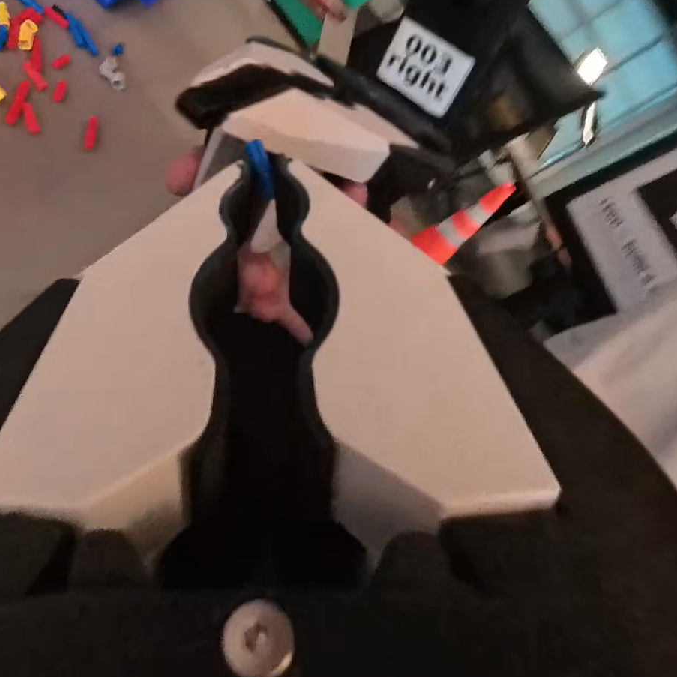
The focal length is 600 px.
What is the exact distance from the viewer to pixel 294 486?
291 mm

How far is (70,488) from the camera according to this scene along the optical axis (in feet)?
0.218

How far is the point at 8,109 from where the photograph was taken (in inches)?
9.73

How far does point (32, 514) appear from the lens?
0.065 metres

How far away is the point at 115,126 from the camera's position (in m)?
0.312

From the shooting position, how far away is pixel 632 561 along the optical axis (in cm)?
6.8

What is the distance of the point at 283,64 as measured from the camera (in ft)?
0.628

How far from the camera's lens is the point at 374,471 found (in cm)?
7.3

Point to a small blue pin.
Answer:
[259, 168]

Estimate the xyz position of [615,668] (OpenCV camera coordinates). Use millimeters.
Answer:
(21, 25, 58)

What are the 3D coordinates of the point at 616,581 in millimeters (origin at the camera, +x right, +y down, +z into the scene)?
(25, 21, 67)
